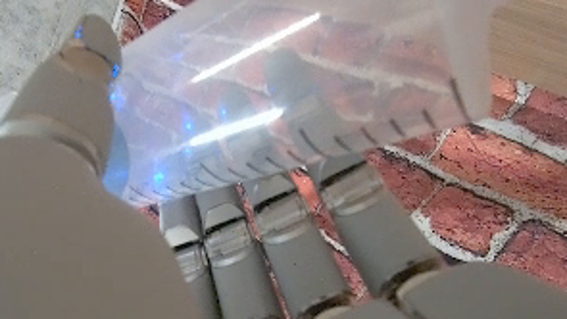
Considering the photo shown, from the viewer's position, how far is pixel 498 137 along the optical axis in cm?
56.4

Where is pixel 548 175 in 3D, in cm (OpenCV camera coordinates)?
(27.3, 2.2, 52.7)

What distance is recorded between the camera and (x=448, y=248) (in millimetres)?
518

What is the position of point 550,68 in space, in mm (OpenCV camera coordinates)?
(247, -74, 493)

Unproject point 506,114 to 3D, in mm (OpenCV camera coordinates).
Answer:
(248, -41, 574)

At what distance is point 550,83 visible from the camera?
522 mm

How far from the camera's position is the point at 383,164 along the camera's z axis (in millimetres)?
622

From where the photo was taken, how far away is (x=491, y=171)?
554 mm

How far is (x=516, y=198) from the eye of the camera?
525 millimetres

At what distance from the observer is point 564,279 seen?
46.2 cm

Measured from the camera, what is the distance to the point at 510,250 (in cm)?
49.3

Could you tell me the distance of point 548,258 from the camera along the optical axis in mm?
476
